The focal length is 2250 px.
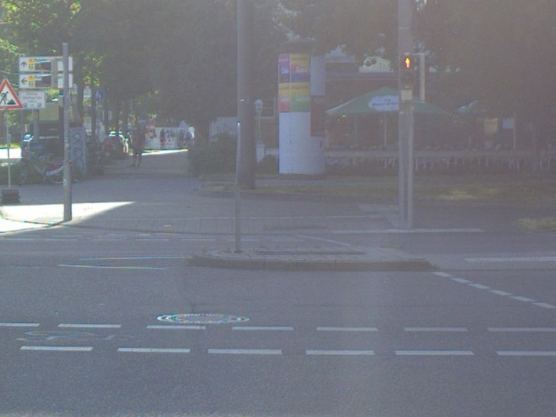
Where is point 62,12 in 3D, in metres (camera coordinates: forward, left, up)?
(77.29, 7.41, 6.69)

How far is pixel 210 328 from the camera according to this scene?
1829cm

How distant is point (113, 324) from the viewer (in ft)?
60.7

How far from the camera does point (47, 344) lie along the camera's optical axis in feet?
55.1

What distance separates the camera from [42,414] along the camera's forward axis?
41.9 ft

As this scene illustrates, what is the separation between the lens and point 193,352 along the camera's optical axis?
16462mm

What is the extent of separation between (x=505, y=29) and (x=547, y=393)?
33.7 meters

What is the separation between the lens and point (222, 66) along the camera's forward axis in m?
72.6

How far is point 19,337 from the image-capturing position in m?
17.4

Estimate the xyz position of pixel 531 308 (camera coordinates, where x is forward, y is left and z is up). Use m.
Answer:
(20.15, -2.26, -0.88)

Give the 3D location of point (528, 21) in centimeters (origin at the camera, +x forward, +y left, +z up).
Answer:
(4783, -531, 394)

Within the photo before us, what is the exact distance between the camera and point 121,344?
16894mm

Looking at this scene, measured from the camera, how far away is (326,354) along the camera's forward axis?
1644cm
